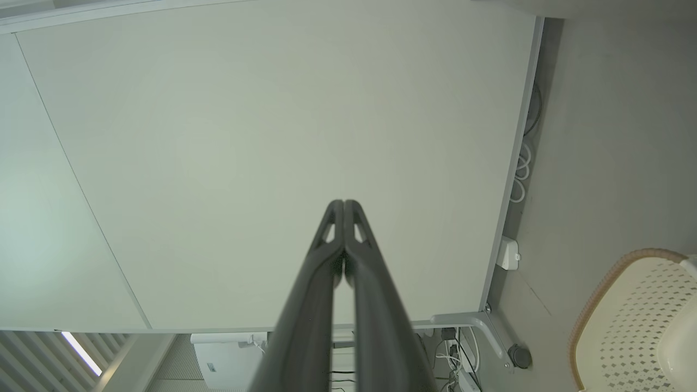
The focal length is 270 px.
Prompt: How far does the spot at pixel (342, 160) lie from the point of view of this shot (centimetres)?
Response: 69.0 centimetres.

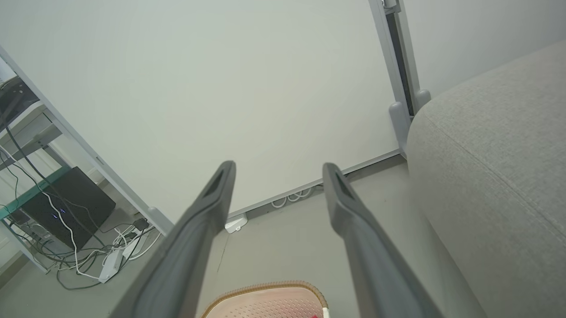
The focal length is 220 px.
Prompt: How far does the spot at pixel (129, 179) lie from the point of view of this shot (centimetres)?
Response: 81.4 centimetres.

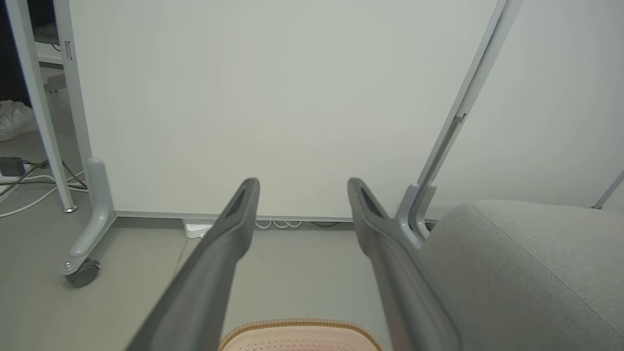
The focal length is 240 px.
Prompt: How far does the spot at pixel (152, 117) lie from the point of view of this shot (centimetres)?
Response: 58.0 centimetres.

